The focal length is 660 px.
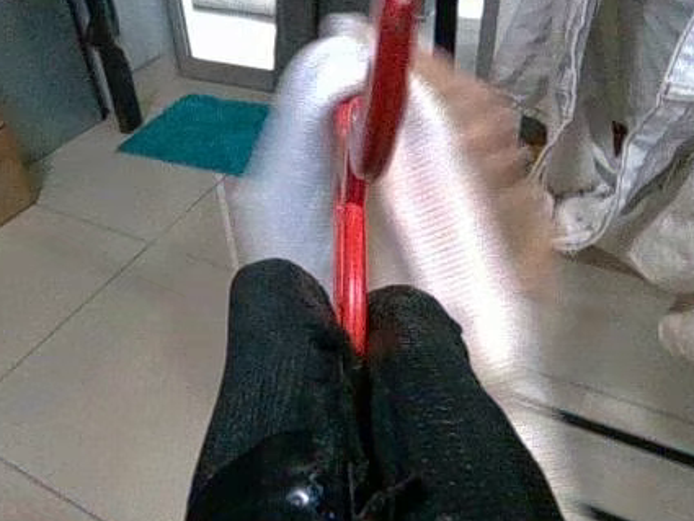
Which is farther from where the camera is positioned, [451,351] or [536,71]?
[536,71]

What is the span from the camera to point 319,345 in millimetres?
75

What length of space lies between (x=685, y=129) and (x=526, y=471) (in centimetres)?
48.1

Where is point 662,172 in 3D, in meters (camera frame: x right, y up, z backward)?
(0.241, 0.068, -0.528)

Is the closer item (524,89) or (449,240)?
(449,240)

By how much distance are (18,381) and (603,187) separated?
3.054 ft

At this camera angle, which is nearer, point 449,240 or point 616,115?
point 449,240

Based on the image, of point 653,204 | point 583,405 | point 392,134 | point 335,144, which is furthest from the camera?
point 583,405

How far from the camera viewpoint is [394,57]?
0.225 feet

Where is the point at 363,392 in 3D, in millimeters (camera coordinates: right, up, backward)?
(2, -15, -78)

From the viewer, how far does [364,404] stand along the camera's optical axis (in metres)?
0.07

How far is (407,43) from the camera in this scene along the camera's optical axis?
0.223 feet

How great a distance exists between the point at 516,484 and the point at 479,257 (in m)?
0.07

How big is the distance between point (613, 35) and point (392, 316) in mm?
537

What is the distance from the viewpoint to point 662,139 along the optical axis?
48.8 centimetres

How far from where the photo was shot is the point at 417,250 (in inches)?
4.81

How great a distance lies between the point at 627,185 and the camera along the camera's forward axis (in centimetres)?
52.5

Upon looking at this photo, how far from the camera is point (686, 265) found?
1.824 feet

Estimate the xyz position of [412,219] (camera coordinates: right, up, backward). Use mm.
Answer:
(12, 8, -124)

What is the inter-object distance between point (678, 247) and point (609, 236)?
5.9 centimetres

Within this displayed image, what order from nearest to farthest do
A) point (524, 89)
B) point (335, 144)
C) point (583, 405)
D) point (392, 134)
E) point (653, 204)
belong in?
point (392, 134) < point (335, 144) < point (653, 204) < point (524, 89) < point (583, 405)

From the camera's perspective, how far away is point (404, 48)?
6.8 centimetres

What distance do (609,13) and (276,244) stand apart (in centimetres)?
52.4
